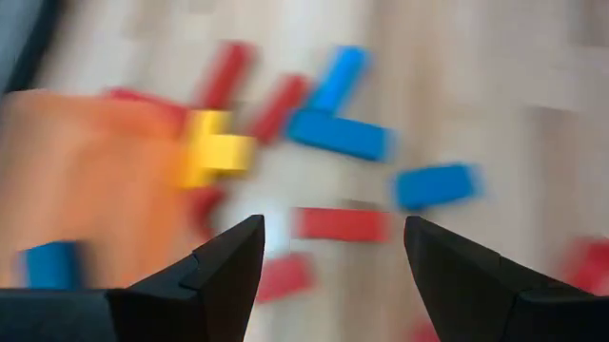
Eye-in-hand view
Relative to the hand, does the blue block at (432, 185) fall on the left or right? right
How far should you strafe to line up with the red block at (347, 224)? 2.3 centimeters to the right
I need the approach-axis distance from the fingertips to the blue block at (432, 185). 13.2 centimeters
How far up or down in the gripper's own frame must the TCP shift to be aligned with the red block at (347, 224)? 7.1 centimeters down
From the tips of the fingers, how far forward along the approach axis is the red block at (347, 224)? 12.9 centimeters
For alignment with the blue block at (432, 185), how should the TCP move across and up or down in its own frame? 9.0 centimeters to the right / 3.8 centimeters down
